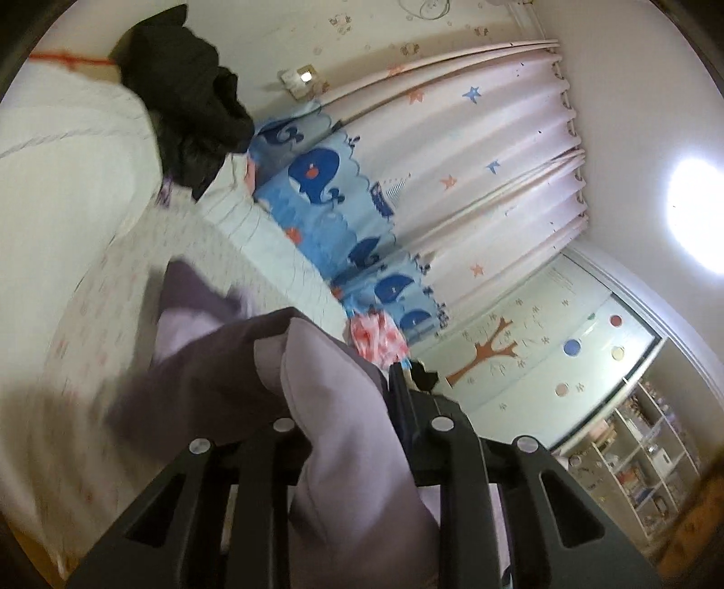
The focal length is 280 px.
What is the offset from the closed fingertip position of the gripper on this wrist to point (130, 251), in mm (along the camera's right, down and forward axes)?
(-321, -109, 151)

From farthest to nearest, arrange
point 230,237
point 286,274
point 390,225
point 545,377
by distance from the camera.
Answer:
point 545,377
point 390,225
point 286,274
point 230,237

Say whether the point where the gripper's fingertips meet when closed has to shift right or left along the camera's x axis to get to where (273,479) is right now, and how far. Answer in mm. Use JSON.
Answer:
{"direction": "left", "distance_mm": 22}

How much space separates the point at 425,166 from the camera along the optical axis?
1.246 meters

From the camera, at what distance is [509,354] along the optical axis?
1885mm

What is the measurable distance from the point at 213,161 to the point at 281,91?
641mm

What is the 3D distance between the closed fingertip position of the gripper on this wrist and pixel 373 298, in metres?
1.332

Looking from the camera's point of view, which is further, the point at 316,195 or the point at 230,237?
the point at 316,195

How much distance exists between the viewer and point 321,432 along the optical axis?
69mm

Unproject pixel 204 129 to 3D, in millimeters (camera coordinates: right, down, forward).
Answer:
(-397, -440, 517)

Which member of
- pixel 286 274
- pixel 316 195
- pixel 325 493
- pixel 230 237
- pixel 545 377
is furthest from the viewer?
pixel 545 377

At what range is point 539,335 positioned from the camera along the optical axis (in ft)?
6.037

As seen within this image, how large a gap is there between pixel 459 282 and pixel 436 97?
1158mm

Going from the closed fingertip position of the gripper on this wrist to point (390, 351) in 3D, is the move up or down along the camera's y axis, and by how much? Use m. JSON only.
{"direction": "down", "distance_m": 0.209}

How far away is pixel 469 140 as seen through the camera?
1211mm

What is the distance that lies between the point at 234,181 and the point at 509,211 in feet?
5.060

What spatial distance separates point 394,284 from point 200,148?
1.133m

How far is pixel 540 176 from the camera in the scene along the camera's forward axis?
4.587 ft

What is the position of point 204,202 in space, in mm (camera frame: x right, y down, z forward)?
(-450, -290, 667)

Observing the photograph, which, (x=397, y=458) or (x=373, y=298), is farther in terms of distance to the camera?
(x=373, y=298)

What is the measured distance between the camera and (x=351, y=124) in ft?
3.320

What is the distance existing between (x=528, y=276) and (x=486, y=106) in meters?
1.553

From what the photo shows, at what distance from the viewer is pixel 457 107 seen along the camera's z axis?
1085 mm

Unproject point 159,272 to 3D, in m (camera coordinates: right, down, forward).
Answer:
(-0.312, -0.049, 0.346)

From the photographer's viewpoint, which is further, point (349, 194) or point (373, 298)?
point (373, 298)

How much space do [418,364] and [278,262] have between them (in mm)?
1487

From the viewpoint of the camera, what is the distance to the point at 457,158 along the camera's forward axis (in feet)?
4.140
